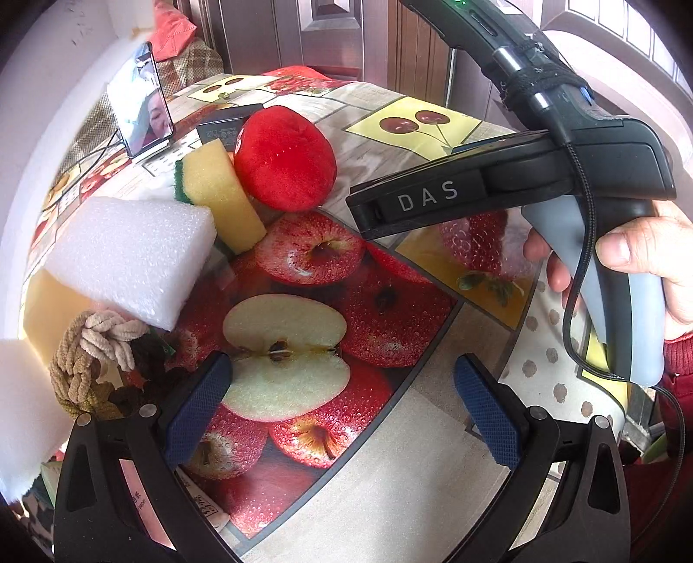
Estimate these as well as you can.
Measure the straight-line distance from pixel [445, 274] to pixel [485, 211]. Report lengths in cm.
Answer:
6.7
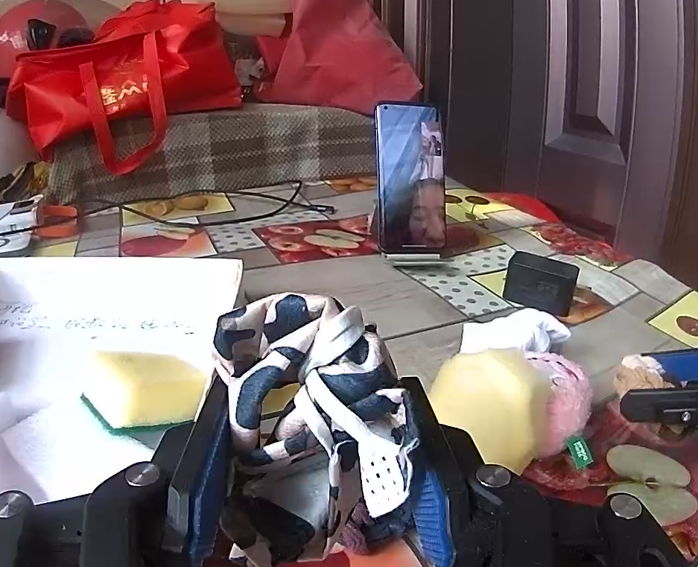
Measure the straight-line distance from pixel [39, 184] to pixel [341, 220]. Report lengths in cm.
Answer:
57.3
